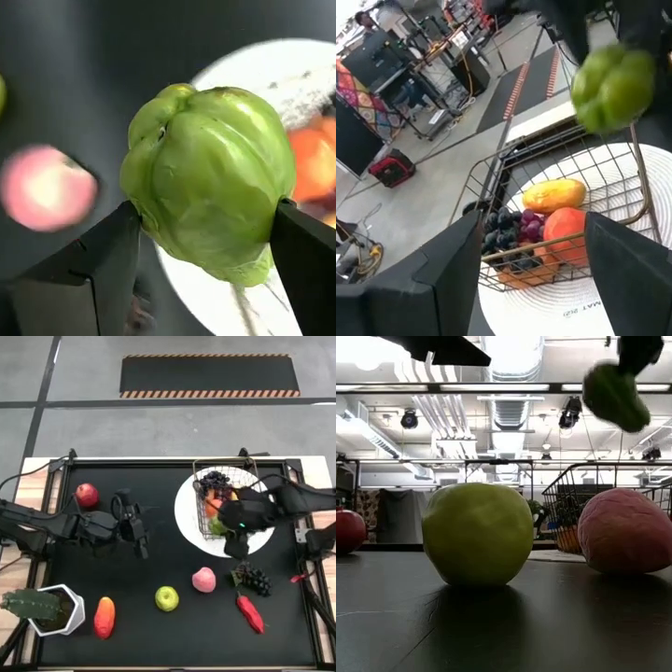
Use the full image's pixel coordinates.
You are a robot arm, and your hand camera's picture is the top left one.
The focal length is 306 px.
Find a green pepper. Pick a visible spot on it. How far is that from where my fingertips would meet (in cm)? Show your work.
Where the fingertips would meet: pixel (213, 216), depth ≈ 10.9 cm
Green pepper: pixel (208, 177), depth ≈ 8.9 cm
Forward = object depth − fingertip depth = 8.9 − 10.9 = -2.0 cm
Right of the fingertips ≈ -0.3 cm
Down from the fingertips ≈ -1.5 cm
Straight-line distance = √(forward² + right² + down²) = √((-2.0)² + (-0.3)² + (-1.5)²) = 2.5 cm
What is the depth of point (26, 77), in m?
0.33
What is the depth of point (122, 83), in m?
0.34
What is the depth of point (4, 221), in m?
0.32
